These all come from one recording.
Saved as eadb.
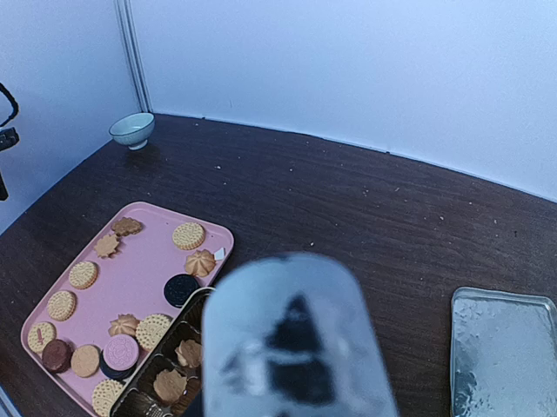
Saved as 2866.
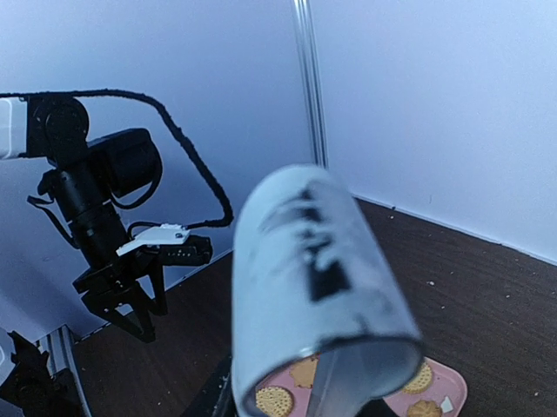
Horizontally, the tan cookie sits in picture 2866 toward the right.
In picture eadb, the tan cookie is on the left.
